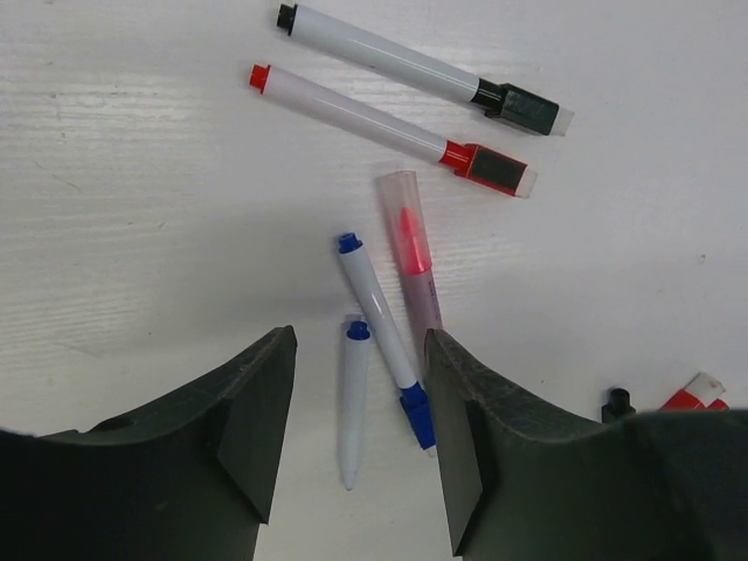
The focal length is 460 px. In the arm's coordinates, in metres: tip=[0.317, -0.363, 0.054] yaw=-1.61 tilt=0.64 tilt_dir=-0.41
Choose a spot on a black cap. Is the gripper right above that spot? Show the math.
Black cap: pixel (284, 22)
Spot straight below the gripper: (338, 300)
Error right in the image ≈ -0.017 m
Error up in the image ≈ 0.096 m
Image right, in the arm's axes = (cos(yaw), sin(yaw)) = (cos(-1.61), sin(-1.61)) = (-0.039, -0.999)
Image up, in the arm's axes = (-sin(yaw), cos(yaw)) = (0.999, -0.039)
Move = error right * image right + error up * image up = -0.017 * (-0.039, -0.999) + 0.096 * (0.999, -0.039) = (0.097, 0.013) m
Target = tip + move = (0.317, -0.363) + (0.097, 0.013) = (0.414, -0.350) m
Distance to move = sqrt(0.097^2 + 0.013^2) = 0.098 m
Lined up (within 0.02 m)? 0.098 >= 0.02, so no
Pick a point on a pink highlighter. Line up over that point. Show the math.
Pink highlighter: pixel (399, 187)
Spot straight below the gripper: (338, 300)
Error right in the image ≈ 0.023 m
Error up in the image ≈ 0.044 m
Image right, in the arm's axes = (cos(yaw), sin(yaw)) = (cos(-1.61), sin(-1.61)) = (-0.039, -0.999)
Image up, in the arm's axes = (-sin(yaw), cos(yaw)) = (0.999, -0.039)
Move = error right * image right + error up * image up = 0.023 * (-0.039, -0.999) + 0.044 * (0.999, -0.039) = (0.043, -0.025) m
Target = tip + move = (0.317, -0.363) + (0.043, -0.025) = (0.360, -0.388) m
Distance to move = sqrt(0.043^2 + (-0.025)^2) = 0.050 m
Lined up before moving (within 0.02 m)? 0.050 >= 0.02, so no
